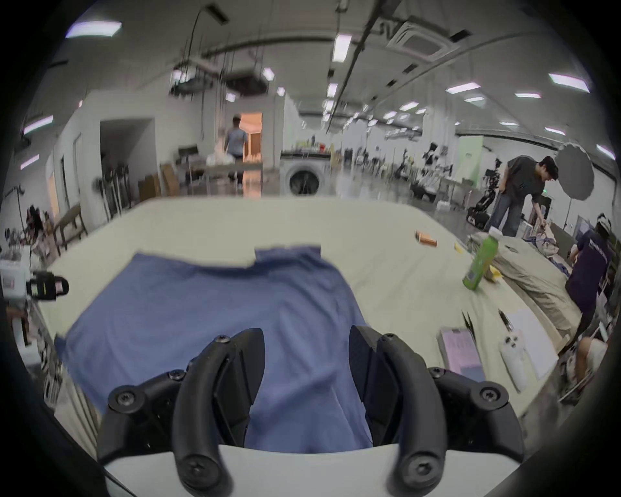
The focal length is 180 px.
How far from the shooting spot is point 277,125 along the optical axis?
5.669 metres

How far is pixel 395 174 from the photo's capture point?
23.661ft

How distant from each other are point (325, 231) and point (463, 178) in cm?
511.7

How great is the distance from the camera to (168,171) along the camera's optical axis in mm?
4098

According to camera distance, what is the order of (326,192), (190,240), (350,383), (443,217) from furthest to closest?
(443,217)
(326,192)
(190,240)
(350,383)

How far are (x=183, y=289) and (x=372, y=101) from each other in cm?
901.5

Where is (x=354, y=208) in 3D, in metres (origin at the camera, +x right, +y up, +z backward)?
(0.227, 0.209, -0.911)

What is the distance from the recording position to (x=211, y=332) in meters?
0.271

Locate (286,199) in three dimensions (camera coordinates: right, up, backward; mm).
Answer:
(-136, 280, -1013)

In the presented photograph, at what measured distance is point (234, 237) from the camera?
22.92 inches

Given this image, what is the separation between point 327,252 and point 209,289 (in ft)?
1.061

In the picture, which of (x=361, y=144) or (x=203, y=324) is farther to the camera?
(x=361, y=144)

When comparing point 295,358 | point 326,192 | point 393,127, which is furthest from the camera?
point 393,127

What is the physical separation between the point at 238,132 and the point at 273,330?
4.708 meters

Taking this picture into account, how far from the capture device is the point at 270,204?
91.2cm

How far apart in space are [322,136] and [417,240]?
7683mm

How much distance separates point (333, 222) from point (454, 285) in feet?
1.615

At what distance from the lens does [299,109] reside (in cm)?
629.8

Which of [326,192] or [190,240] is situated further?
[326,192]

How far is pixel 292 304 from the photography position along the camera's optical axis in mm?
339

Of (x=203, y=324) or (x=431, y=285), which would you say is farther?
(x=431, y=285)

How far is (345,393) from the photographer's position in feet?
0.626

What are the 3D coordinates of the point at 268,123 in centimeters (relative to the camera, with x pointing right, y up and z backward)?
(-154.6, 461.1, -561.8)
